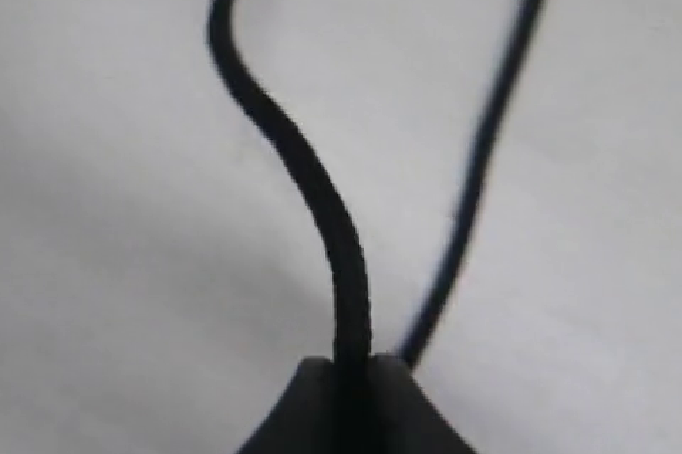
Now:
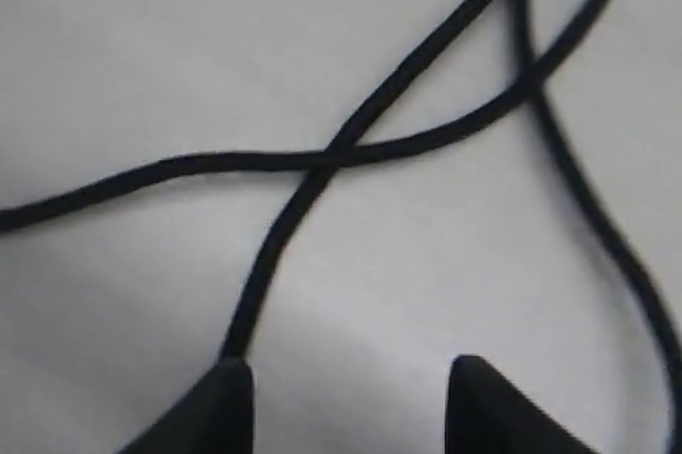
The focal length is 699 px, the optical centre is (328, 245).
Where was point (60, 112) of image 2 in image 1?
out of view
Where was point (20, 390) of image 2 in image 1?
out of view
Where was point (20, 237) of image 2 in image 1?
out of view
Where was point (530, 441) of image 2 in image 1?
on the gripper
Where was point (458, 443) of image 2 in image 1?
on the gripper
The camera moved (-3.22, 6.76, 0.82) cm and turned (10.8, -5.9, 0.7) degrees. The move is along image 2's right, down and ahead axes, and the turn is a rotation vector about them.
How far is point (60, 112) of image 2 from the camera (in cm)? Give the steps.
Same point in image 1: out of view, so can't triangulate
Estimated depth ~ 22.1 cm
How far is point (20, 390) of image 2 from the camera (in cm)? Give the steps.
Same point in image 1: out of view, so can't triangulate
Estimated depth ~ 20.6 cm
